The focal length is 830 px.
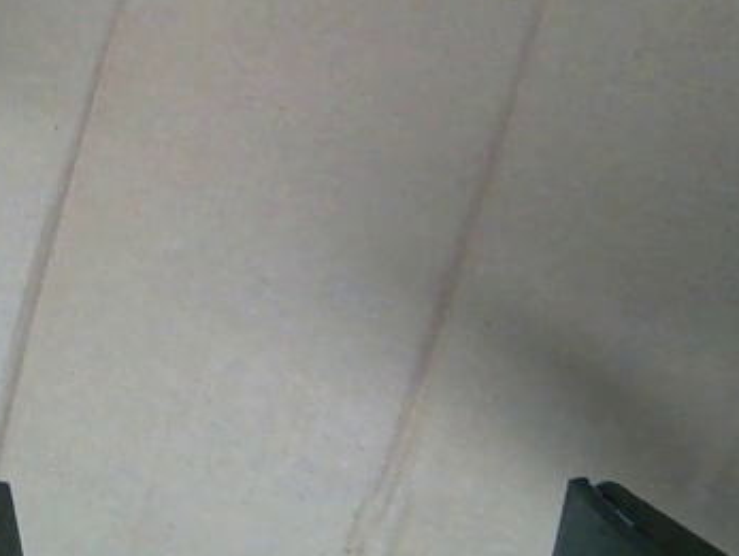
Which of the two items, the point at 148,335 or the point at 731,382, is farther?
the point at 148,335

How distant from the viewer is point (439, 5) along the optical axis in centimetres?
15.6

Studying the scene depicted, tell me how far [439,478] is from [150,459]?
0.07 m

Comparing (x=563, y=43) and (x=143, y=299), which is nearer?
(x=563, y=43)

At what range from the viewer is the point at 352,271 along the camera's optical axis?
16.4 centimetres

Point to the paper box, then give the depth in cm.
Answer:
(324, 214), 16.7 cm

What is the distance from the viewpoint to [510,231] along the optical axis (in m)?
0.15

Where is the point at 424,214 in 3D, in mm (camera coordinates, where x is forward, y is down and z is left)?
(158, -12, -10)

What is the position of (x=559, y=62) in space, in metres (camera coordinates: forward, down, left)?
(0.148, -0.038, -0.033)

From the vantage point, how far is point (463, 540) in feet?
0.51

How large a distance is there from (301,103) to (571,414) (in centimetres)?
7.9

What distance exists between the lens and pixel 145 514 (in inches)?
7.30

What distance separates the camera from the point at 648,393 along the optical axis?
0.14 m

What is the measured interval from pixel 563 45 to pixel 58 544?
15.8 cm

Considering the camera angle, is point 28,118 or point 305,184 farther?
point 28,118

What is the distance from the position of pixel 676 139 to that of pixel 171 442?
0.388ft

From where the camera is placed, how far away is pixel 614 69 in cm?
14.5

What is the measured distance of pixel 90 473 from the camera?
19.2cm
